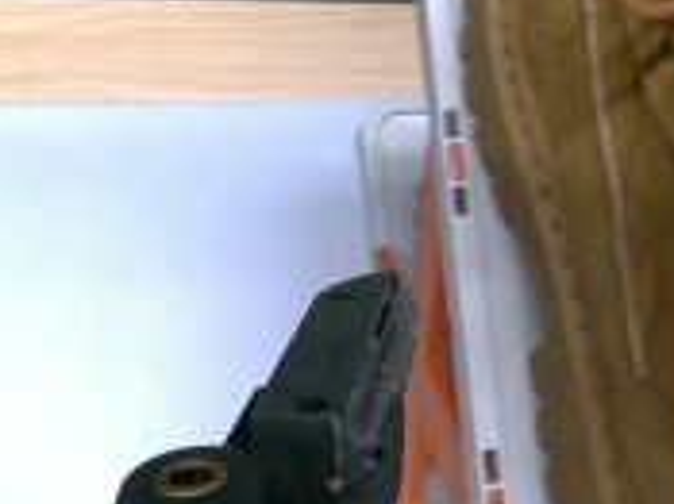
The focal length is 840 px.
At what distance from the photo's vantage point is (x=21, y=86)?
46.0 centimetres

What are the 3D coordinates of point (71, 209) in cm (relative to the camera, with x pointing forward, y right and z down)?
(43.3, -12.5, -2.0)

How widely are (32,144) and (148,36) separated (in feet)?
0.281

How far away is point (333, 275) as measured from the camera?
433 mm

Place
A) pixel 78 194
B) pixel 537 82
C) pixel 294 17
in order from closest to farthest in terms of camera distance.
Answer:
1. pixel 537 82
2. pixel 78 194
3. pixel 294 17

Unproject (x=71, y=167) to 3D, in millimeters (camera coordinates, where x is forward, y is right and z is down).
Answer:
(440, -127, -41)

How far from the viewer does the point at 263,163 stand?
448 mm

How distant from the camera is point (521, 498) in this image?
0.237 metres

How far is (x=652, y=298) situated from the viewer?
0.600ft

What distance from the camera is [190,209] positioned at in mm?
438

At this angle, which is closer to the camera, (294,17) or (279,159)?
(279,159)

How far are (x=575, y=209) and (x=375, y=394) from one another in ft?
0.474

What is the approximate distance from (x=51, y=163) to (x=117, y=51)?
7.4 centimetres

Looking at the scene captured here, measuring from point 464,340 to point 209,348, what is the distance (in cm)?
19.5

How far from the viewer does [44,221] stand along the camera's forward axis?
431mm

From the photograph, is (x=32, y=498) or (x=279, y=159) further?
(x=279, y=159)

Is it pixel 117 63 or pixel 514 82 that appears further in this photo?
pixel 117 63

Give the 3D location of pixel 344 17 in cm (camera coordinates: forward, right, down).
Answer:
(48.8, 0.7, -13.3)

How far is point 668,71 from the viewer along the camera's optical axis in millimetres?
184

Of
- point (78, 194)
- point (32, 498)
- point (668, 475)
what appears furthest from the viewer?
point (78, 194)

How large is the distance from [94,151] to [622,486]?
32.8 centimetres

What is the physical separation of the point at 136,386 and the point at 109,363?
0.65 inches

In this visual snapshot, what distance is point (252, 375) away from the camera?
0.415 metres
